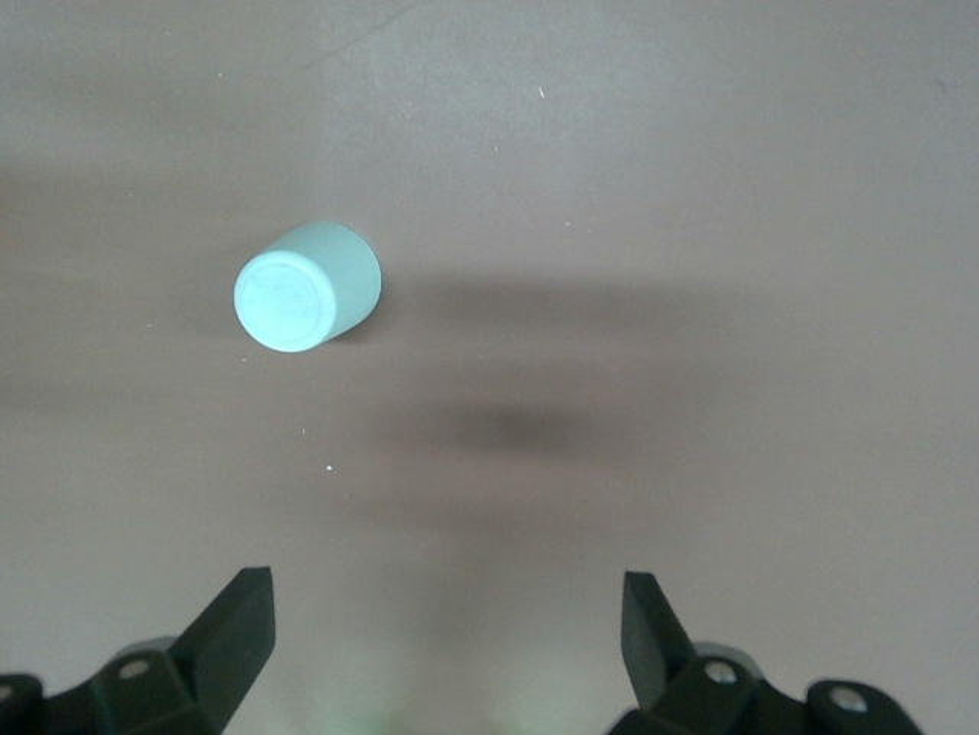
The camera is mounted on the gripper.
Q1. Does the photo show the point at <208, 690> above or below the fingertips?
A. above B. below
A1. B

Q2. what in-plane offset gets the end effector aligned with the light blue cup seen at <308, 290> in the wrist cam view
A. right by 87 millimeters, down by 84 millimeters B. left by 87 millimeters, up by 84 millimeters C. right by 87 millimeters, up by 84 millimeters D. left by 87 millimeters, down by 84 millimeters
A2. B

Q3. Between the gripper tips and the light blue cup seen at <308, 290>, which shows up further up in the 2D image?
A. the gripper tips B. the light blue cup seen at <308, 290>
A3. B

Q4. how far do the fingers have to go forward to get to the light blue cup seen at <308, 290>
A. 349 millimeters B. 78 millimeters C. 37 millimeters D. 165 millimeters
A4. D

